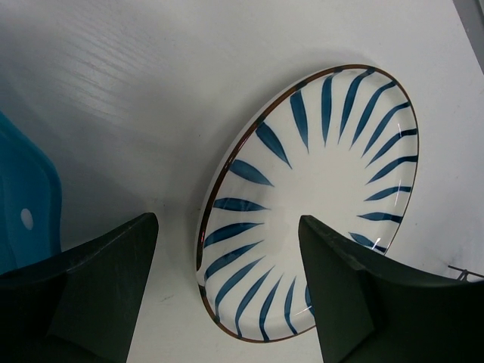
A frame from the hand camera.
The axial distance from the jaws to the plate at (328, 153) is 2 in.
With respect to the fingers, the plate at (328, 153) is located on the right.
